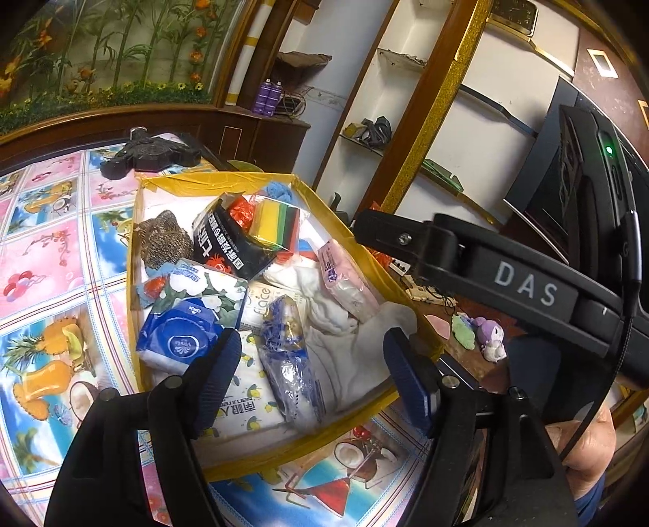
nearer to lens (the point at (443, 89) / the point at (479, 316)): The point at (443, 89).
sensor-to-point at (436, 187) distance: 1.058 m.
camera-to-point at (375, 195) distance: 1.191 m.
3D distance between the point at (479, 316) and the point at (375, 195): 0.816 m.
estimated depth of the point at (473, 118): 0.819 m.
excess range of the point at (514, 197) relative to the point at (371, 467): 0.580 m.
